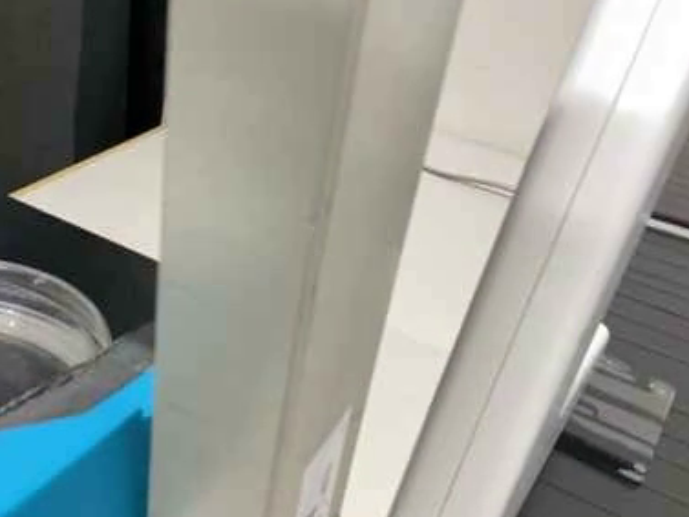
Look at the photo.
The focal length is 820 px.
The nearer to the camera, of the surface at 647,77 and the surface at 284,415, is the surface at 284,415.
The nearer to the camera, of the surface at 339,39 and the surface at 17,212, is the surface at 339,39.
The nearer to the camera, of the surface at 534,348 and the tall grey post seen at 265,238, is the tall grey post seen at 265,238.
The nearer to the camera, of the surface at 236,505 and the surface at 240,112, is the surface at 240,112.
